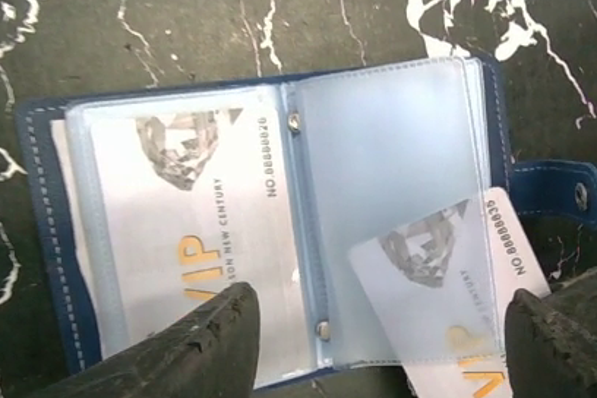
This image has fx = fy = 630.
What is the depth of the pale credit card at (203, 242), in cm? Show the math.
Actual span ≈ 5.4 cm
Opposite edges: (111, 256), (293, 229)
Span in pixels = √((293 − 111)² + (256 − 229)²) = 184 px
Distance from the camera = focal length × actual span ÷ span in pixels = 630 × 5.4 ÷ 184 = 18.5 cm
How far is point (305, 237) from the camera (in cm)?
20.4
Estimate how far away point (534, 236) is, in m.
0.251
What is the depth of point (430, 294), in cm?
19.9
